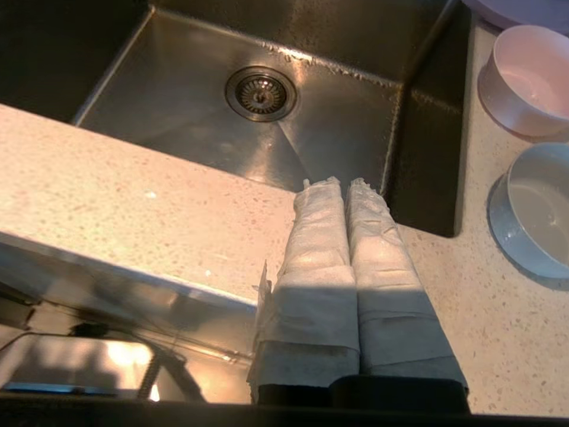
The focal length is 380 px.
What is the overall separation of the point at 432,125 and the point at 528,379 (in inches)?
12.48

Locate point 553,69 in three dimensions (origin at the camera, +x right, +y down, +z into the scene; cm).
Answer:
(29.4, -15.7, 39.7)

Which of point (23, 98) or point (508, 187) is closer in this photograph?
point (508, 187)

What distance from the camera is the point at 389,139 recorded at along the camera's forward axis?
63.1 centimetres

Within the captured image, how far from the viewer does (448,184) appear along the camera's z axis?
0.38 metres

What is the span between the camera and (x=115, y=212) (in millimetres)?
298

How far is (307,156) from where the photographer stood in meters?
0.60

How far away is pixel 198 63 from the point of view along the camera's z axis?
64.8 centimetres

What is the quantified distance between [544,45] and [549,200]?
17.8 centimetres

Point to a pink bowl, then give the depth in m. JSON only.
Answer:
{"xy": [542, 80], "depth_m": 0.403}

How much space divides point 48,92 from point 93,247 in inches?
13.46

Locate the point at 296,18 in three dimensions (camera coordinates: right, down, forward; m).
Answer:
(0.020, -0.326, 0.636)

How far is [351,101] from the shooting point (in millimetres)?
655

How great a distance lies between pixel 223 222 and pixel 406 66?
0.51m

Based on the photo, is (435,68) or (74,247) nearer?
(74,247)

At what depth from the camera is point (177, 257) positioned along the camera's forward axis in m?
0.29

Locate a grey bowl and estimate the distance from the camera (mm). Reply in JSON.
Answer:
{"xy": [566, 210], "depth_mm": 341}

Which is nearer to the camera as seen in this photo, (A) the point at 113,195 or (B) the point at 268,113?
(A) the point at 113,195

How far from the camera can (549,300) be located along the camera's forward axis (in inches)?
12.08
